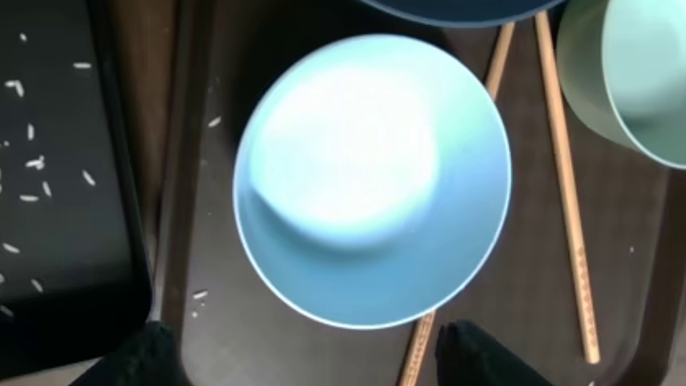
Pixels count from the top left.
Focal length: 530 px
(1) Could you figure out which of the surface at (642, 103) and the surface at (38, 23) is farther away?
Solution: the surface at (642, 103)
(2) Would you say the surface at (397, 174) sits under 8 in away from the camera? True or false?
Solution: false
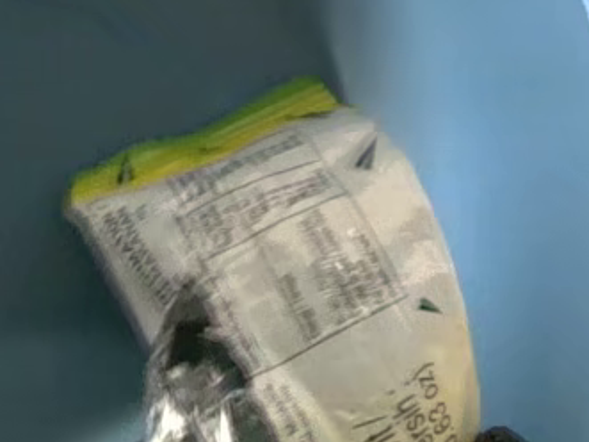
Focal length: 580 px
(3) Could you figure out which of the surface at (570, 394) and the surface at (435, 259) is farther away?
Solution: the surface at (570, 394)
(4) Would you say the surface at (246, 318) sits under 1.5 in away from the camera? True or false?
Solution: false
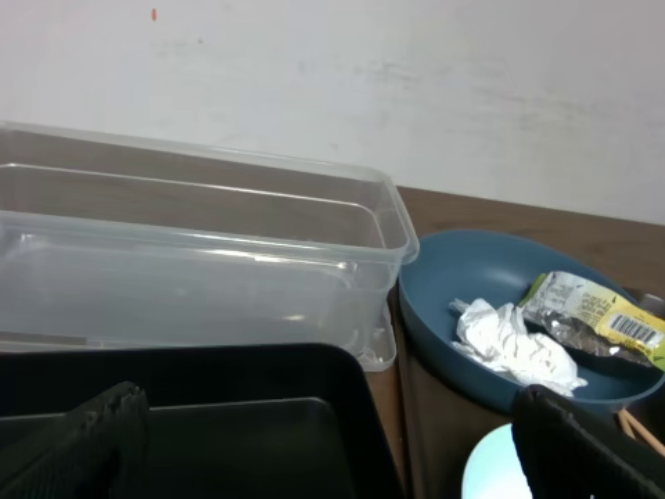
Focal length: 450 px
(5) Could you figure out which of the surface at (230, 236) and the surface at (51, 79) is farther away?
Solution: the surface at (51, 79)
(6) Would you say the surface at (455, 81) sits under 27 in away from the camera? True or false?
Solution: true
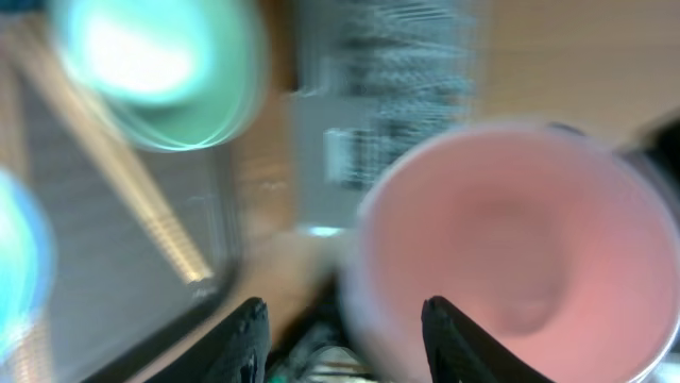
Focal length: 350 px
(7) Could you figure out which of the surface at (617, 113) and the surface at (438, 300) is farther away?
Solution: the surface at (617, 113)
(8) Would you say the surface at (564, 86) sits under 14 in away from the camera? True or false?
Solution: false
